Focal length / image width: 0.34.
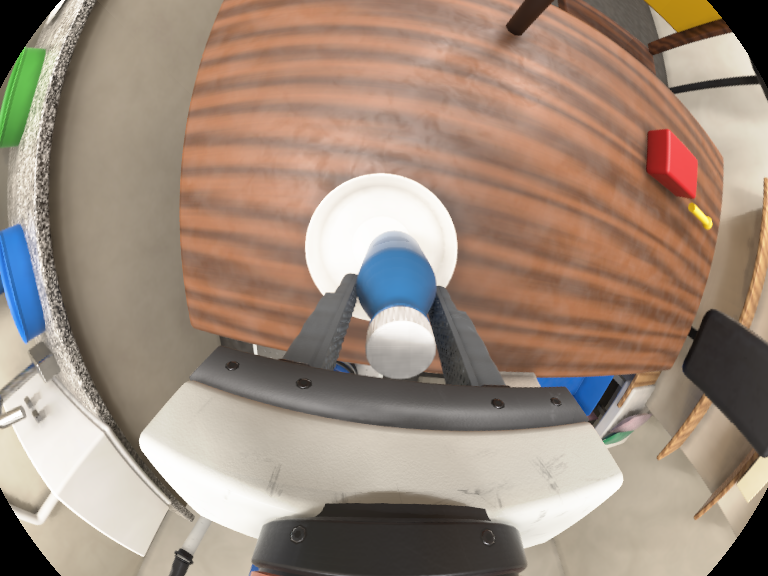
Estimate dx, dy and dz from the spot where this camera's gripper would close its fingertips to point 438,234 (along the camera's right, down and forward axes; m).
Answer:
(0.059, -0.071, 0.106)

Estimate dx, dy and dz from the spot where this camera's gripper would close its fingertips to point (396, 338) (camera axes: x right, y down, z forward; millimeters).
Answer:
(-3, 17, -97)

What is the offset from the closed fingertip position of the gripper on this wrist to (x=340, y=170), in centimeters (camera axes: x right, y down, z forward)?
(-6.4, -15.5, 10.0)

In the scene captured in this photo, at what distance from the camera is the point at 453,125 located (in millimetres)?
282

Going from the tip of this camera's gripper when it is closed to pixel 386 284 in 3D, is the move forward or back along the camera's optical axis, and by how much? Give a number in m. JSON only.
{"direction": "back", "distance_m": 0.057}

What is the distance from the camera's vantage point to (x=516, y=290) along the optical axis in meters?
0.36

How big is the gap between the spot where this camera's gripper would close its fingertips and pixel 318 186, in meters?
0.20

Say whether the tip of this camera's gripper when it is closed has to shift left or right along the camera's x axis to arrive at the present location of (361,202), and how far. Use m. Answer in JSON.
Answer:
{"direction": "left", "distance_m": 0.036}

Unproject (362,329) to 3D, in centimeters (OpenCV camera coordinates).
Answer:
(-3.2, 6.2, 38.5)

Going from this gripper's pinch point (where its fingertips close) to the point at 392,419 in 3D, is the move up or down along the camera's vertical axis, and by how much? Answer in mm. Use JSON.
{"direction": "down", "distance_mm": 29}

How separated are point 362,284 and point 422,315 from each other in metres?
0.06

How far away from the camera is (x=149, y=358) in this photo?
702mm

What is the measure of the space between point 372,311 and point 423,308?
0.096ft

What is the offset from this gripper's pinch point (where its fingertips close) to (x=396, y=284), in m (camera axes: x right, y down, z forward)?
(-0.001, -0.006, -0.059)

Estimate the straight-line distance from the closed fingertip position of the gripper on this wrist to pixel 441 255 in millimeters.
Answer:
136

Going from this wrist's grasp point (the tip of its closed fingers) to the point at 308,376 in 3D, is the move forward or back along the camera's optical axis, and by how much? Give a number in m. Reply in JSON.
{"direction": "back", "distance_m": 0.136}

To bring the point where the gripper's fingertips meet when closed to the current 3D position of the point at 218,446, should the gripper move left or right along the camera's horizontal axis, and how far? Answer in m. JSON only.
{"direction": "left", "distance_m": 0.045}

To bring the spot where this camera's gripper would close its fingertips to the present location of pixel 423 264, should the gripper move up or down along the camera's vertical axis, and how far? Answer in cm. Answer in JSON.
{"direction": "up", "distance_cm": 2.0}

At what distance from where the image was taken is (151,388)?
697 millimetres

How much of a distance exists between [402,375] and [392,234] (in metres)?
0.15
